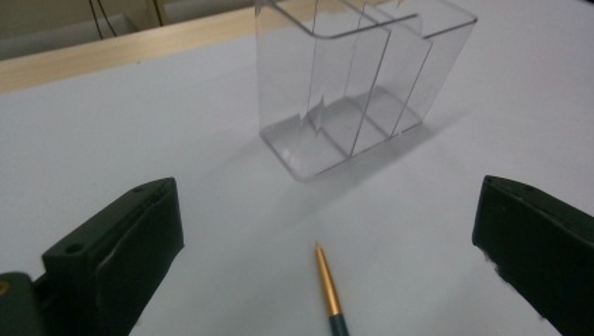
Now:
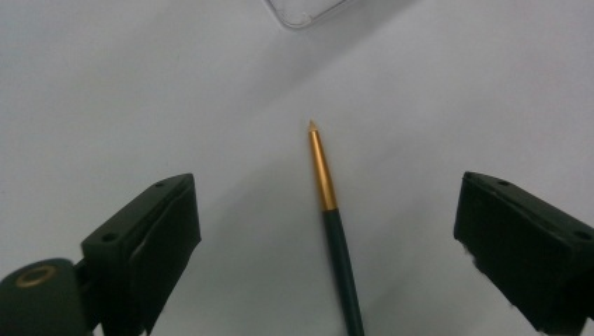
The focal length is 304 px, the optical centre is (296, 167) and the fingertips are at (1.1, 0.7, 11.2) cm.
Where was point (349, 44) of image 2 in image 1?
[344, 190]
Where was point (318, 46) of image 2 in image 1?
[321, 192]
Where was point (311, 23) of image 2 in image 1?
[315, 177]
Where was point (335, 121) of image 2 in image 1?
[336, 244]
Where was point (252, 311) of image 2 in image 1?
out of view
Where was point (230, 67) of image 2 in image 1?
[254, 206]
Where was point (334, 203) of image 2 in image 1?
[339, 309]
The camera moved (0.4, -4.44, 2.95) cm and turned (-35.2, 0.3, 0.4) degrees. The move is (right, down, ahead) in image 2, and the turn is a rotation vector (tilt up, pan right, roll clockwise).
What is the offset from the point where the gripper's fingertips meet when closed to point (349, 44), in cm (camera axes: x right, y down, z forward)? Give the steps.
Match in image 1: (344, 190)
Lens distortion: small
With the camera's turn undone = (344, 190) rotated by (35.2, -0.3, -0.4) degrees = (349, -15)
Disparity in y = -15 − 44 = -59 px
Pixels from centre = -15 − 167 = -182 px
Depth = (focal length × move down − pixels from centre × move ahead) ÷ disparity = (304 × (-4.44) − (-182) × 2.95) ÷ (-59) = (-1349.76 − (-536.9)) ÷ (-59) = -812.86 ÷ (-59) = 13.8 cm
Right of the camera = (x − centre x) × depth ÷ focal length = (349 − 296) × 13.8 ÷ 304 = 2.4 cm
Down from the camera = (y − centre y) × depth ÷ focal length = (44 − 167) × 13.8 ÷ 304 = -5.6 cm
From the fingertips = (right, down, depth) − fingertips = (2.4, -5.6, 13.8) − (1.1, 0.7, 11.2) = (1.3, -6.3, 2.6) cm
Would the fingertips close on that exact spot? no
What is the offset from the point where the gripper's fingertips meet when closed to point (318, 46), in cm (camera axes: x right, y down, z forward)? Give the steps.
Match in image 1: (321, 192)
Lens distortion: small
With the camera's turn undone = (321, 192) rotated by (35.2, -0.3, -0.4) degrees = (323, -12)
Disparity in y = -12 − 46 = -58 px
Pixels from centre = -12 − 167 = -179 px
Depth = (focal length × move down − pixels from centre × move ahead) ÷ disparity = (304 × (-4.44) − (-179) × 2.95) ÷ (-58) = (-1349.76 − (-528.05)) ÷ (-58) = -821.71 ÷ (-58) = 14.2 cm
Right of the camera = (x − centre x) × depth ÷ focal length = (318 − 296) × 14.2 ÷ 304 = 1.0 cm
Down from the camera = (y − centre y) × depth ÷ focal length = (46 − 167) × 14.2 ÷ 304 = -5.7 cm
From the fingertips = (right, down, depth) − fingertips = (1.0, -5.7, 14.2) − (1.1, 0.7, 11.2) = (-0.1, -6.4, 3.0) cm
Would the fingertips close on that exact spot? no
